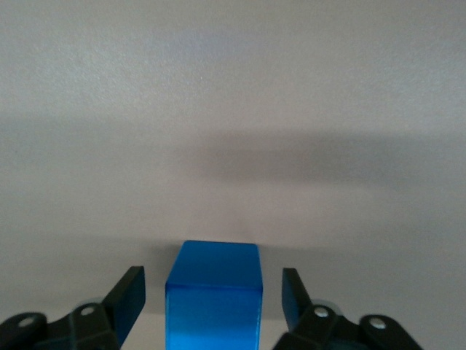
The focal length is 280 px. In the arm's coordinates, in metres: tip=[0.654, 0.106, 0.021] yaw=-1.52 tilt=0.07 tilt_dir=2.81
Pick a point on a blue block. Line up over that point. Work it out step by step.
Blue block: pixel (212, 295)
Where the gripper would land: (216, 278)
Offset right in the picture ≈ 0.000 m
Offset up in the picture ≈ 0.006 m, after correcting for the viewing angle (in raw pixels, the point is below the landing spot)
Picture right, in the arm's axes = (cos(yaw), sin(yaw)) = (cos(-1.52), sin(-1.52)) = (0.051, -0.999)
Picture up, in the arm's axes = (-sin(yaw), cos(yaw)) = (0.999, 0.051)
Move = offset right · picture right + offset up · picture up = 0.000 · (0.051, -0.999) + 0.006 · (0.999, 0.051) = (0.006, 0.000) m
New position = tip + move = (0.654, 0.106) + (0.006, 0.000) = (0.660, 0.106) m
Distance to move = √(0.006² + 0.000²) = 0.006 m
Lined up before moving (within 0.02 m)? 0.006 < 0.02, so yes
